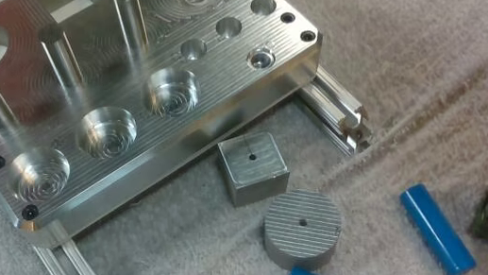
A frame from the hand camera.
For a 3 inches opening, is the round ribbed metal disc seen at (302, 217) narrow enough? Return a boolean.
true
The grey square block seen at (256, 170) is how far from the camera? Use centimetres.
approximately 39.1 centimetres
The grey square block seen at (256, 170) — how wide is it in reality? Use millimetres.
approximately 40 millimetres
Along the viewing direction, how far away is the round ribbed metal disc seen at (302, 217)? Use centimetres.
approximately 37.5 centimetres
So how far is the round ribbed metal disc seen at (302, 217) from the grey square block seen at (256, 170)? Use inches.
approximately 1.8 inches
